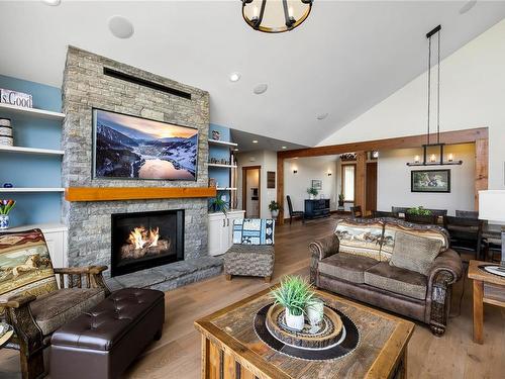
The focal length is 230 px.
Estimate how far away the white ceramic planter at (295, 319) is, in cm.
142.9
